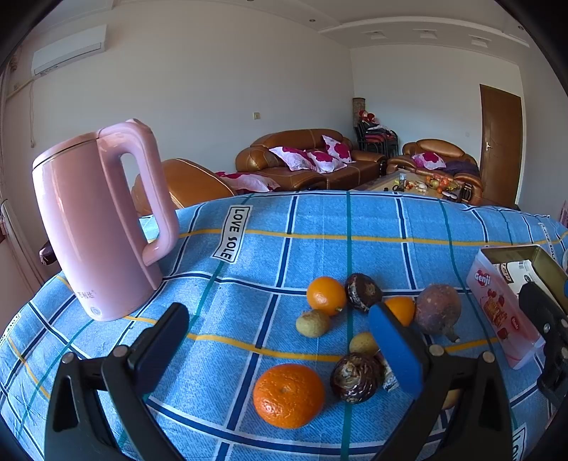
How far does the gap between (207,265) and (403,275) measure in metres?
0.239

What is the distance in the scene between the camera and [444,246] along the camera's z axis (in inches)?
9.24

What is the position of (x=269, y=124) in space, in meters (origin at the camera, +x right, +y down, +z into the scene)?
(-0.105, -1.507, 2.472)

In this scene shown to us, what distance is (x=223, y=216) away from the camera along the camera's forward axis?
1.024 feet

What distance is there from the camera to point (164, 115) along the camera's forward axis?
5.294 feet

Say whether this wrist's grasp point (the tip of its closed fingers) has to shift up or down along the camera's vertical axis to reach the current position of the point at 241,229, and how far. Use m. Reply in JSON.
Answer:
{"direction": "up", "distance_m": 0.052}

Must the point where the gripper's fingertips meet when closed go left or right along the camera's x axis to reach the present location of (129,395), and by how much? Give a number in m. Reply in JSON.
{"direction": "left", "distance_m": 0.044}

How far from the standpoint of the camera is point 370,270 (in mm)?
235

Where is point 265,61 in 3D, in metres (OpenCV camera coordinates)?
(-0.165, -2.330, 2.060)

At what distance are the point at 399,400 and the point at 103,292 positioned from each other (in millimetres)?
303

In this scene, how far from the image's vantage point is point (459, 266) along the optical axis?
21.6 cm

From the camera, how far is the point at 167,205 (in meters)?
0.208

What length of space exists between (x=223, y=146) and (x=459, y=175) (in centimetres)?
309.7

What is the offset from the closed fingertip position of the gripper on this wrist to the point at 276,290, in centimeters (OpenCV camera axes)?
(-0.1, 1.8, 10.3)

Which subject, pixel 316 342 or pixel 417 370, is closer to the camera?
pixel 417 370

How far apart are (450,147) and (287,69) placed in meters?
2.794

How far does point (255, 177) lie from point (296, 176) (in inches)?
24.20

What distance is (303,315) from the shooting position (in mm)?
177

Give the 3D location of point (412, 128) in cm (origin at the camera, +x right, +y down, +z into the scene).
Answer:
(246.0, -207.8, 299.8)

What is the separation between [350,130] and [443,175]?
6.770 feet

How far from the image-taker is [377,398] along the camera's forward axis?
0.380ft

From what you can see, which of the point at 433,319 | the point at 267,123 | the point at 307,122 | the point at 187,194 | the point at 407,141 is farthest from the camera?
the point at 407,141

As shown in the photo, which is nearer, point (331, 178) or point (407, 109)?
point (331, 178)

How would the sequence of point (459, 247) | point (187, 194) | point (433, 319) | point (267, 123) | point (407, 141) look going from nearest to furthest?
point (433, 319) < point (459, 247) < point (187, 194) < point (267, 123) < point (407, 141)

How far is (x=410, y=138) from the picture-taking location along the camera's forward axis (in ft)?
10.187

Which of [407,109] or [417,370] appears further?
[407,109]

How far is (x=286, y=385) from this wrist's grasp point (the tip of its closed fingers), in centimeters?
5.5
